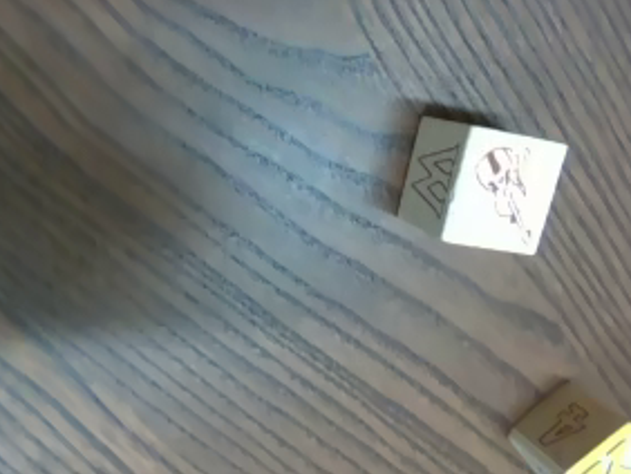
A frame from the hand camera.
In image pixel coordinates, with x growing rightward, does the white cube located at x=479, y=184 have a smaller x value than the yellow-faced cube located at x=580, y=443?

yes

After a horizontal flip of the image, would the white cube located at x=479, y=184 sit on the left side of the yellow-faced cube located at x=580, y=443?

no

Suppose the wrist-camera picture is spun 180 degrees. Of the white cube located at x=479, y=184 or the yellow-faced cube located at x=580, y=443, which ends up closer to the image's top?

the yellow-faced cube

